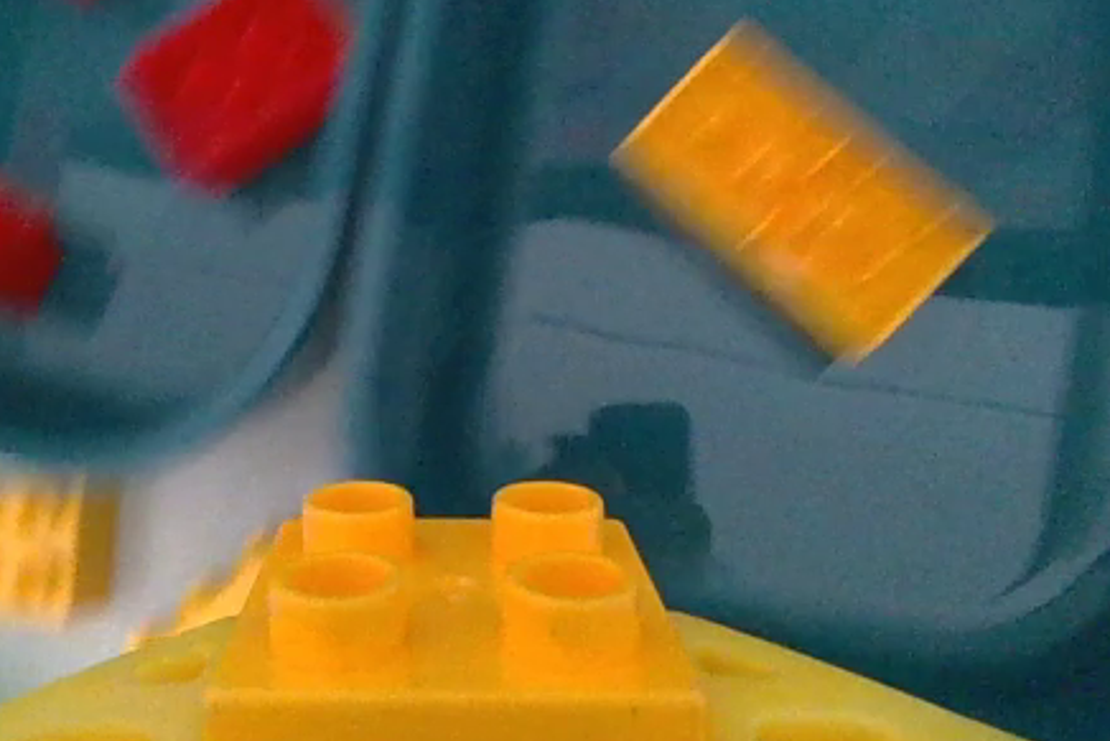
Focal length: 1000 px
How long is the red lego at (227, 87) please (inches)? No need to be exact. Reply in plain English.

2 in.

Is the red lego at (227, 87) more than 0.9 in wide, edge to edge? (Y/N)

Y.

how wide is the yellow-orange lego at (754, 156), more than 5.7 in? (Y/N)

N.

